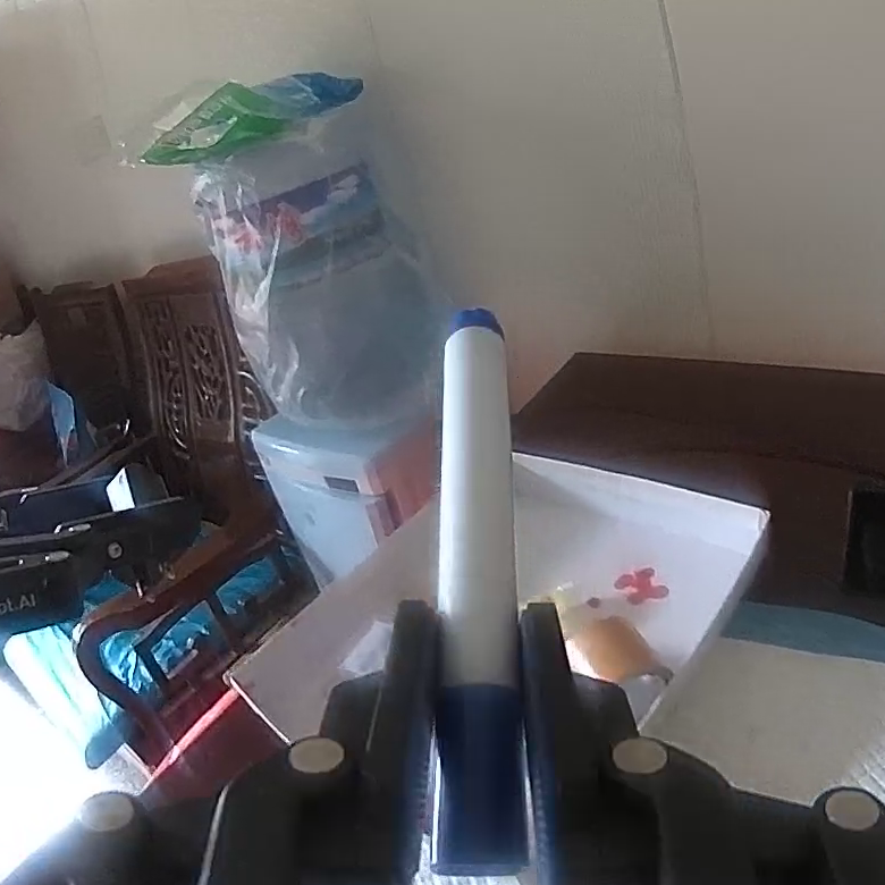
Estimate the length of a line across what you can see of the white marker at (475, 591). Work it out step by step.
Real size ≈ 1.4 cm
Edge pixels: (438, 593), (516, 590)
Size in the image = √((516 − 438)² + (593 − 590)²) = 78 px
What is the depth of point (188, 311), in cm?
127.5
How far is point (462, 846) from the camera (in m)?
0.09
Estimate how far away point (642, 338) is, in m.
0.82
